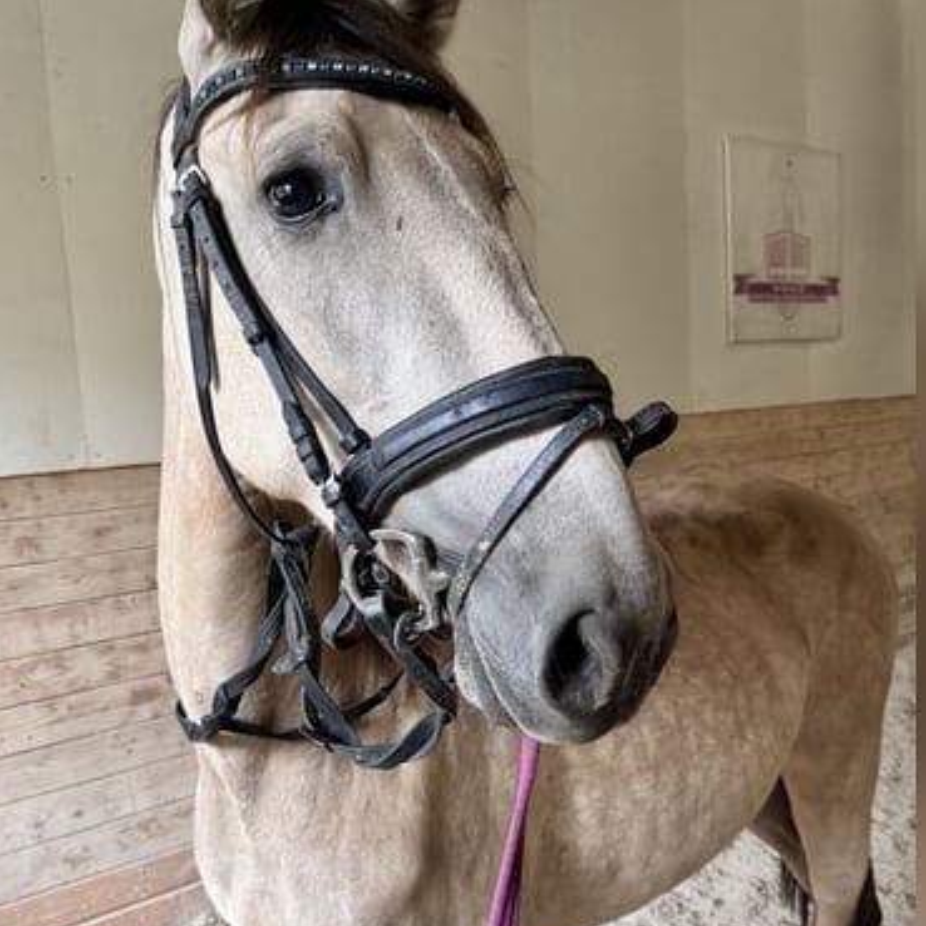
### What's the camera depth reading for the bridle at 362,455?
33.2 in

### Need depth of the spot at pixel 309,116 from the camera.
33.5 in

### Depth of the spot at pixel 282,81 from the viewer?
34.3 in

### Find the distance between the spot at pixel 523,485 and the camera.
30.9 in

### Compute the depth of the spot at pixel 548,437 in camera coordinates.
31.2 in

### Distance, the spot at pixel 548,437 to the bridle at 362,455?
5.7 in

